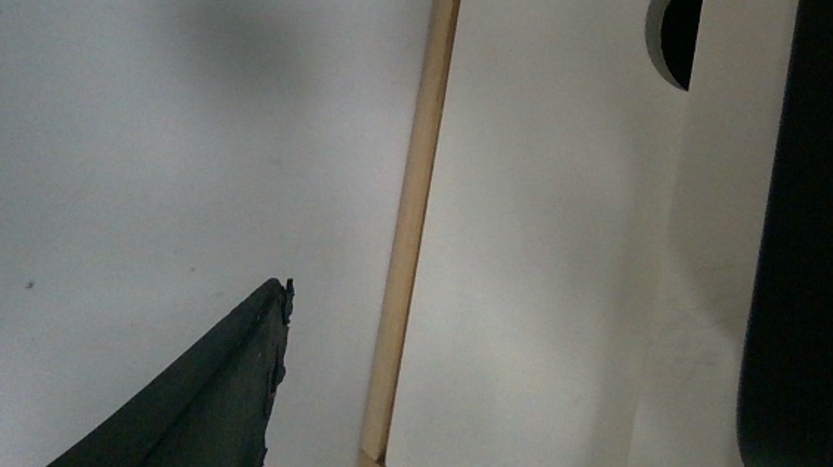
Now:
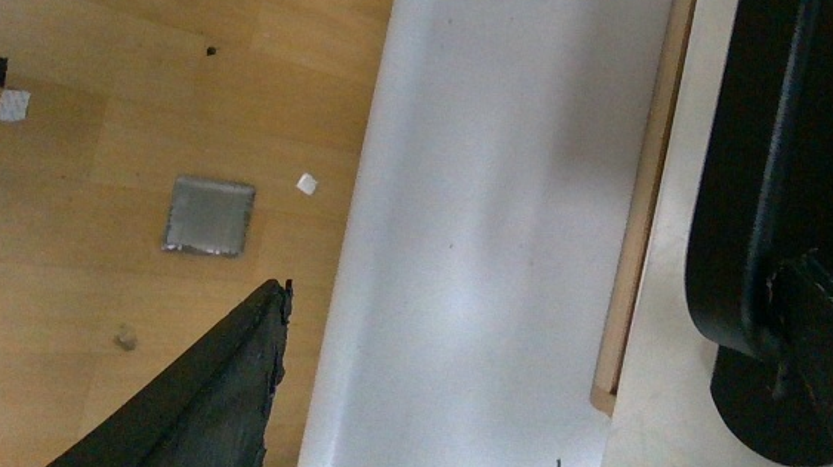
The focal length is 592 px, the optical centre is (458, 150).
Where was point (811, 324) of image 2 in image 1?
on the gripper
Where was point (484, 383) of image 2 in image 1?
hidden
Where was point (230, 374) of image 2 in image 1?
on the gripper
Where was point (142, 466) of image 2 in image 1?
on the gripper
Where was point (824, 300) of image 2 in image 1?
on the gripper
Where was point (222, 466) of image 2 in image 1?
on the gripper
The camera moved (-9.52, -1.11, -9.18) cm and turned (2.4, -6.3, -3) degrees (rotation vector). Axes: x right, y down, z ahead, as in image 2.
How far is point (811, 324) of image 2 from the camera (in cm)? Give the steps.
Match in image 1: it moves with the camera, so can't triangulate
Depth by eye ≈ 9.0 cm
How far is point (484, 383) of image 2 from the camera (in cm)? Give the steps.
Match in image 1: hidden, so can't triangulate
Depth by eye ≈ 27.3 cm
